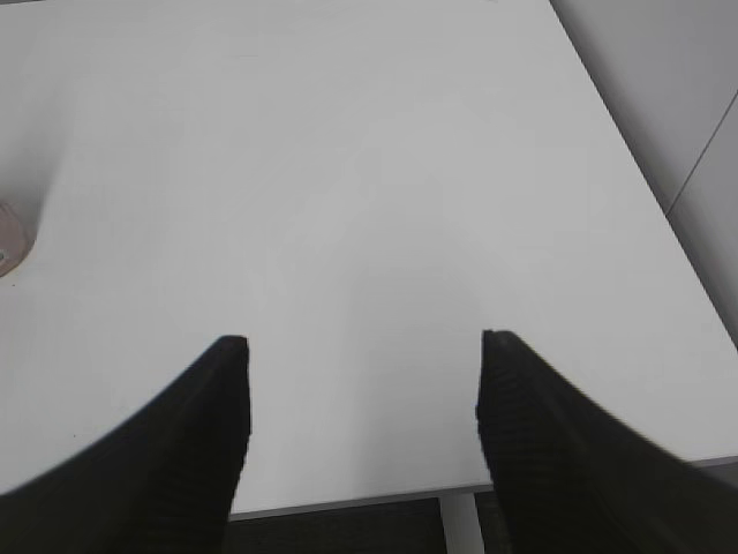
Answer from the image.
Input: Verify: the spot at pixel <112, 170> has smaller depth from the camera than the bottle @ <9, 242>.
A. No
B. Yes
Output: A
Input: How much distance lies between the bottle @ <9, 242> and the spot at pixel <407, 438>, point to point?
A. 0.440 meters
B. 0.305 meters
Output: B
Input: What is the true 3D distance from the spot at pixel <245, 356> to the spot at pixel <691, 439>?
A. 0.564 meters
B. 0.323 meters
C. 0.986 meters
Output: B
Input: Find the depth of the spot at pixel <665, 402>.
A. 0.161 meters
B. 0.351 meters
Output: B
Input: Which is further into the scene, the spot at pixel <110, 173> or the spot at pixel <245, 356>?
A. the spot at pixel <110, 173>
B. the spot at pixel <245, 356>
Output: A
